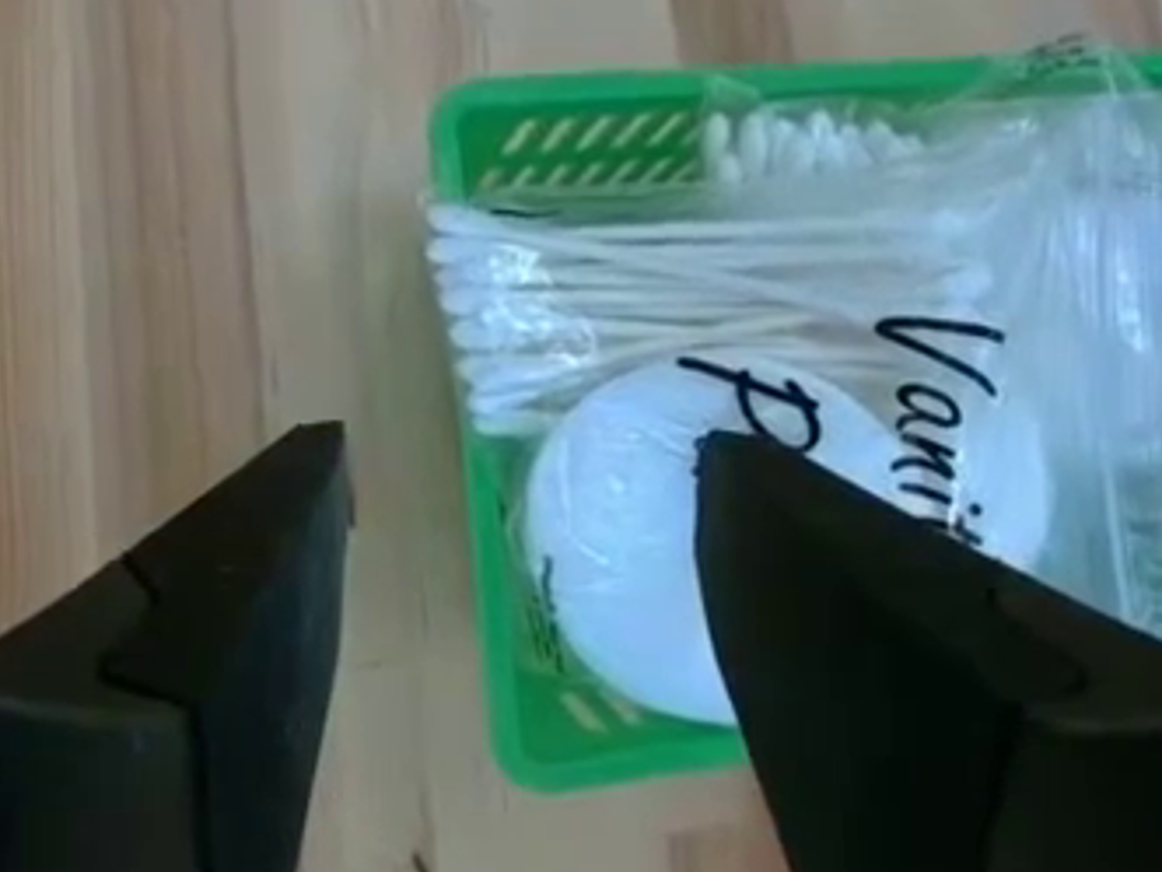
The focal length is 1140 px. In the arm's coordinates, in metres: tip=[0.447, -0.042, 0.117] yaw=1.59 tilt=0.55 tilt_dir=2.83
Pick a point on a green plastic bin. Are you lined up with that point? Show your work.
Green plastic bin: at (498, 684)
Going straight down, the gripper lands at: (348, 455)
Gap right in the picture ≈ 0.016 m
Gap up in the picture ≈ -0.035 m
Picture right, in the arm's axes = (cos(yaw), sin(yaw)) = (cos(1.59), sin(1.59)) = (-0.019, 1.000)
Picture up, in the arm's axes = (-sin(yaw), cos(yaw)) = (-1.000, -0.019)
Move = gap right × picture right + gap up × picture up = 0.016 × (-0.019, 1.000) + (-0.035) × (-1.000, -0.019) = (0.035, 0.017) m
Goal = tip + move = (0.447, -0.042) + (0.035, 0.017) = (0.482, -0.025) m
Distance to move = √(0.035² + 0.017²) = 0.039 m
Lined up (within 0.02 m)? 0.039 ≥ 0.02, so no
